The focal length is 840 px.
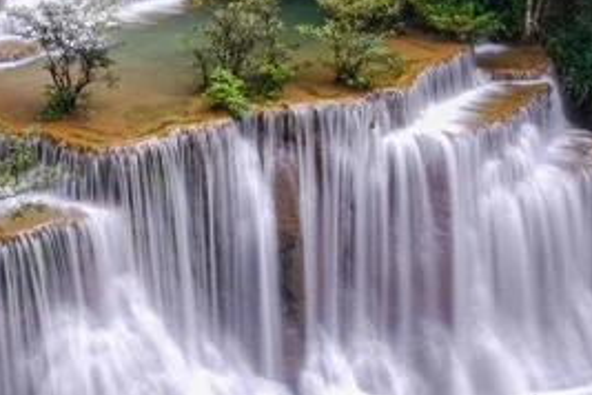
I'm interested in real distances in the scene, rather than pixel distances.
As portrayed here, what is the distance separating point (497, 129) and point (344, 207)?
2361 millimetres

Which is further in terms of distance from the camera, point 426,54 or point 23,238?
point 426,54

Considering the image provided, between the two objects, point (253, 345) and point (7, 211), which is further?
point (253, 345)

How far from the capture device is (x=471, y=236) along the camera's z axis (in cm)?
1103

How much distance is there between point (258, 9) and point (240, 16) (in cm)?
34

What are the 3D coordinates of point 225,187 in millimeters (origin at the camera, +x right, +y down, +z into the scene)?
(-793, -112, 9321)

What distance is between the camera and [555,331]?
1150 centimetres

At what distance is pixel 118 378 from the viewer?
27.4 ft

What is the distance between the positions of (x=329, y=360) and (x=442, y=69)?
4.29 metres

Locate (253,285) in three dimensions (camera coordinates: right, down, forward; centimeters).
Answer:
(-49, 100, 973)

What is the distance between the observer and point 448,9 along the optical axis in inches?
499

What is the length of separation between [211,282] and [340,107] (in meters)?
2.56

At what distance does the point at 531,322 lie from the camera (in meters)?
11.4

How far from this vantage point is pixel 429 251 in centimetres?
1082

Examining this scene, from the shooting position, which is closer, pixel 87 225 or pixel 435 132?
pixel 87 225

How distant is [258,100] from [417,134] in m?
2.12

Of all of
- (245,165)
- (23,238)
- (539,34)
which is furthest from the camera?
(539,34)

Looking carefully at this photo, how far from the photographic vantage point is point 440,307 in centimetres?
1088

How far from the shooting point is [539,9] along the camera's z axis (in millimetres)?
13955

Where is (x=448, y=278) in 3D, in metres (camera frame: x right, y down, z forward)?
(1.91, 1.01, 10.92)

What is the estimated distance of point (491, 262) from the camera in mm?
11255

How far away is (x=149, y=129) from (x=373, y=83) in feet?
10.2

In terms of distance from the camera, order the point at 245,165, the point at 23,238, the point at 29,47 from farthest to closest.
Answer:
the point at 29,47
the point at 245,165
the point at 23,238
